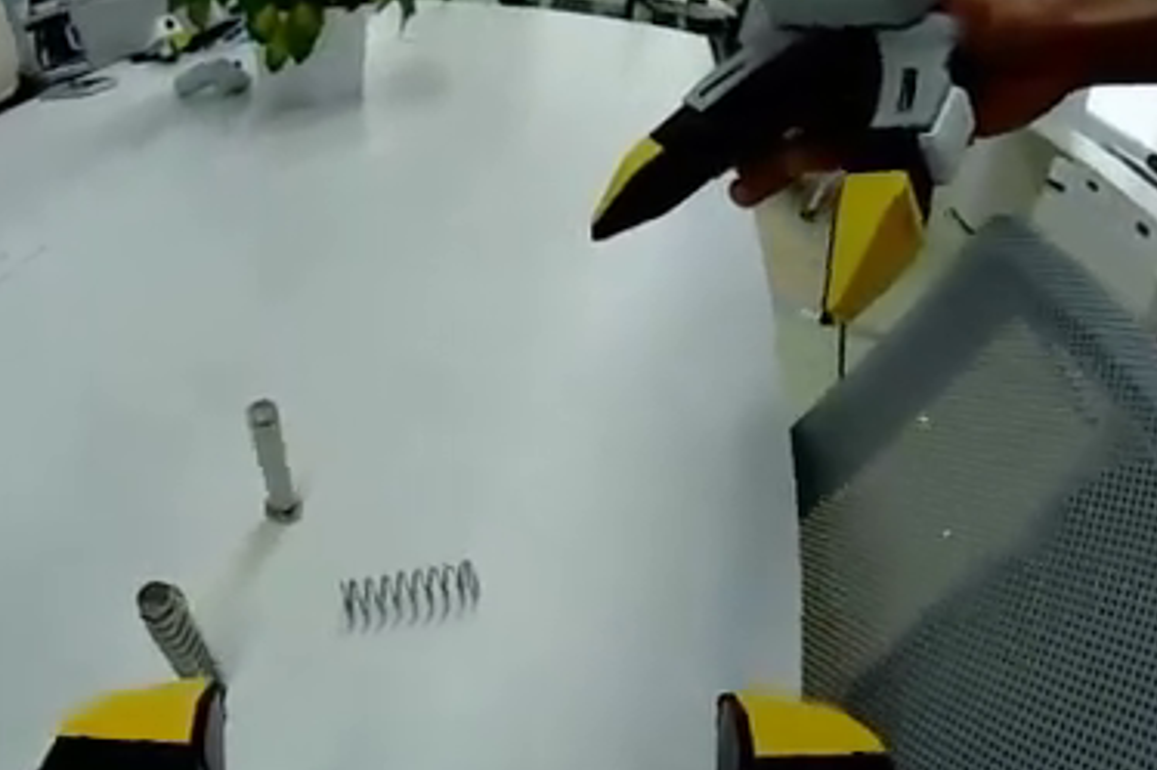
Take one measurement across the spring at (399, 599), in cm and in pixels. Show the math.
Actual span: about 5.2 cm
Edge pixels: (346, 608), (477, 586)
Apparent span = sqrt((477 - 346)^2 + (608 - 586)^2) = 133 px
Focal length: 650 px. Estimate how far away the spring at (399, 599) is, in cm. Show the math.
Depth = focal length * actual span / apparent span = 650 * 5.2 / 133 = 25.4 cm
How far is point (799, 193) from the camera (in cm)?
280.9
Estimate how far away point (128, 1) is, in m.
1.080
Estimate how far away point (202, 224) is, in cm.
47.9
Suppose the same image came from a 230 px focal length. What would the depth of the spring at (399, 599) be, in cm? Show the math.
Depth = focal length * actual span / apparent span = 230 * 5.2 / 133 = 9.0 cm
